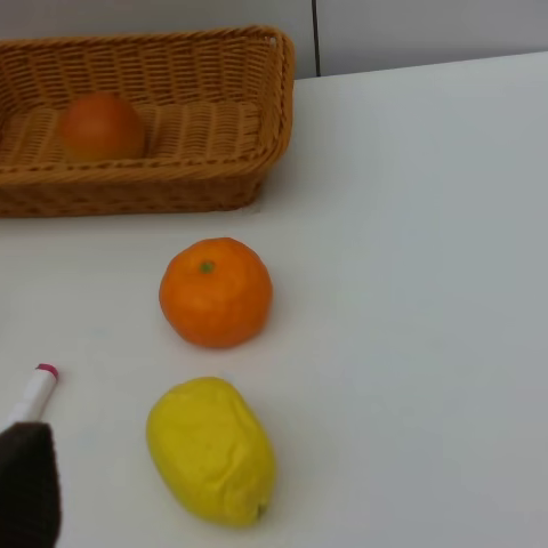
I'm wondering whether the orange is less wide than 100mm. yes
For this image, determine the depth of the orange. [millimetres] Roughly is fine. 416mm
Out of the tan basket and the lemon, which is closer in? the lemon
